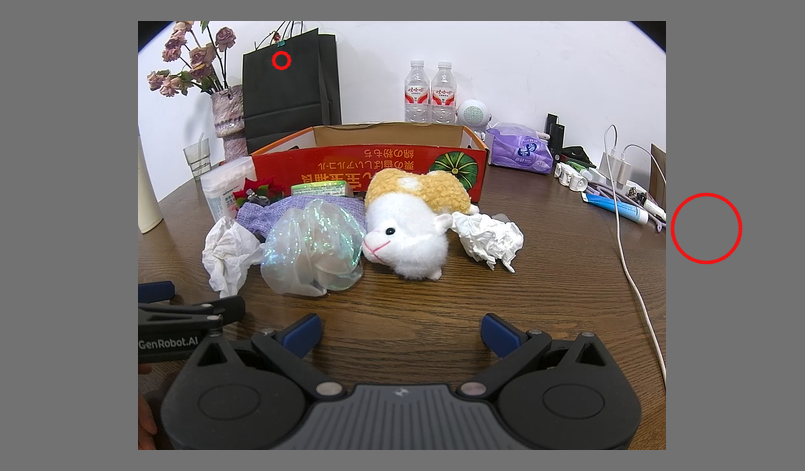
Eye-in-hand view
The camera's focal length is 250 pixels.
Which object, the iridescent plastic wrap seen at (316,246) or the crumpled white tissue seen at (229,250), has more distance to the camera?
The crumpled white tissue is the more distant one.
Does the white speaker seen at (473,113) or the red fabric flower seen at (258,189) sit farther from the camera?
The white speaker is more distant.
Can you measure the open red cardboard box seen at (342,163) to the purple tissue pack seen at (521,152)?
About 339 millimetres apart.
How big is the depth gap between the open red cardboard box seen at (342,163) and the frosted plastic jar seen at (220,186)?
I'd say 82 millimetres.
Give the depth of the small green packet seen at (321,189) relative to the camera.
The depth is 251 millimetres.
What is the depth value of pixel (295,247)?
About 144 millimetres.
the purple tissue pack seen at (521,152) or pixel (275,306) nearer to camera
pixel (275,306)
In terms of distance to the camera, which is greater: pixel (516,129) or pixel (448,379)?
My answer is pixel (516,129).
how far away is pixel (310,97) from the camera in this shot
It's about 447 millimetres away.
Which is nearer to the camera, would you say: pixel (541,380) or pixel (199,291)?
Pixel (541,380) is nearer.
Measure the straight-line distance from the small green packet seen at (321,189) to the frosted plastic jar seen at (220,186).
Around 115 millimetres, point to point.
